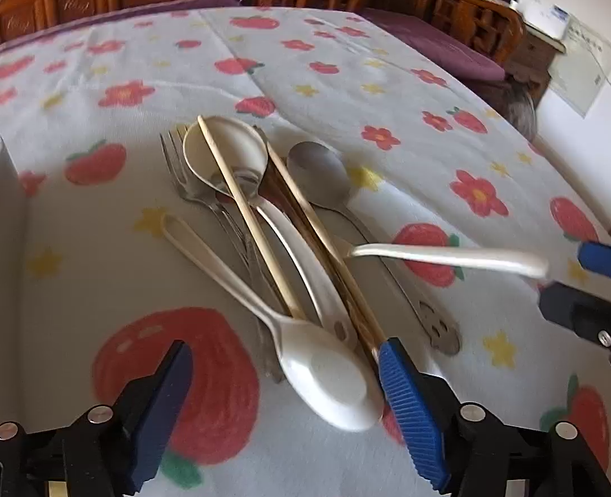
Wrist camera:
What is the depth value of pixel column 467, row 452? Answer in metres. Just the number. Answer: 0.063
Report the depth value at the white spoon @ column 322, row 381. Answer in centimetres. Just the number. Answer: 13.7
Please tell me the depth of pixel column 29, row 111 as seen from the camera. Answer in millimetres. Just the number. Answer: 246
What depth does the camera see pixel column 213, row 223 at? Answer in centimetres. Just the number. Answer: 19.7
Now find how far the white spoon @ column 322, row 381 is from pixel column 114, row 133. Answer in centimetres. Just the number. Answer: 23.9
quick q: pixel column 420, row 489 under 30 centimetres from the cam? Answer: Yep
